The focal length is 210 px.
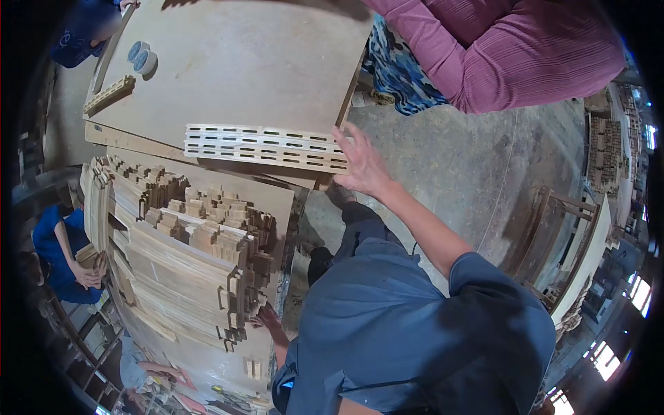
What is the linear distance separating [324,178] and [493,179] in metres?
1.505

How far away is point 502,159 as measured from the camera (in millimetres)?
1284

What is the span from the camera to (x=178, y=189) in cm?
46.4

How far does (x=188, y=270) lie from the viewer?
9.72 inches

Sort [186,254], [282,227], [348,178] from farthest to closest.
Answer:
[282,227] → [348,178] → [186,254]

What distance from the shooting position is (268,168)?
471mm

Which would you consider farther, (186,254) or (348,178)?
(348,178)

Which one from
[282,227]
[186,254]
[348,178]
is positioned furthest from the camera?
[282,227]

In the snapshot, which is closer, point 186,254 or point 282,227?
point 186,254

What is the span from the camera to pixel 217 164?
479 mm

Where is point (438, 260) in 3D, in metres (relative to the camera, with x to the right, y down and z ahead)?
(0.208, 0.121, 0.394)

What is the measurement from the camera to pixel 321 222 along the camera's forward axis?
54.14 inches

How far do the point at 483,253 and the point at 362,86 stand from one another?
62.18 inches

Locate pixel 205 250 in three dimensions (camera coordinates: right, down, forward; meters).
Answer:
(-0.205, 0.076, 0.278)

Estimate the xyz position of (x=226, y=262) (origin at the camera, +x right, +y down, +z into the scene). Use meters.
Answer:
(-0.166, 0.090, 0.276)

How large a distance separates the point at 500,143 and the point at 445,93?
1550mm

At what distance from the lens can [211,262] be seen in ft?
0.878

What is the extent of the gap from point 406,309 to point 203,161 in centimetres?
57.1

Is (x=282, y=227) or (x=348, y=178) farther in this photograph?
(x=282, y=227)

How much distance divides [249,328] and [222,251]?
0.569 m

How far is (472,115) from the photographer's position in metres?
1.202

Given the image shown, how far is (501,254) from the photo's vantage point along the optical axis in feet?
4.881

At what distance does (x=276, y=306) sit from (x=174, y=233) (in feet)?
1.488
